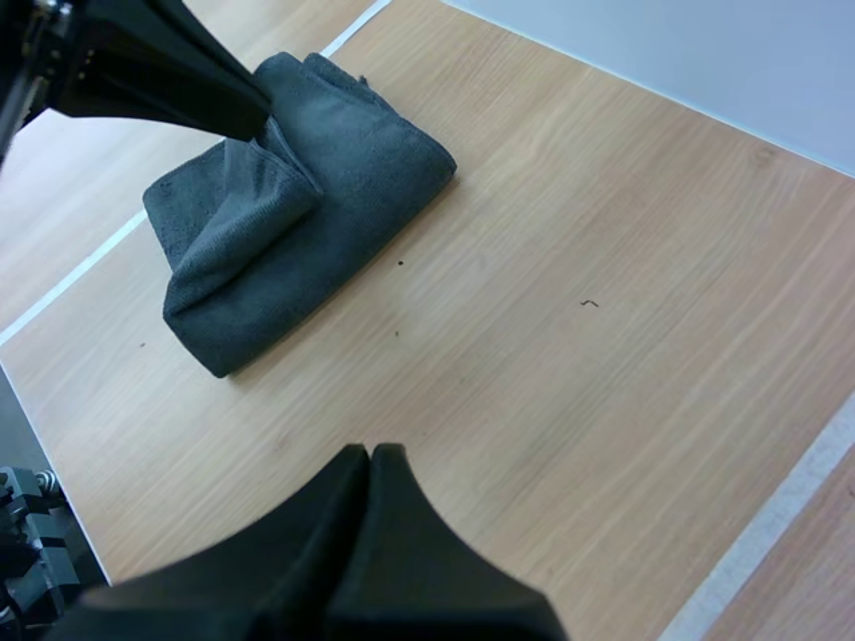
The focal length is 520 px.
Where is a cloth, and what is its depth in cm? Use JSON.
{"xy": [265, 223], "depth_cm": 31.1}
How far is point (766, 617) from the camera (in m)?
0.21
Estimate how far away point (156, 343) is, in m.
0.35
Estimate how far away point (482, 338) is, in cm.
29.8
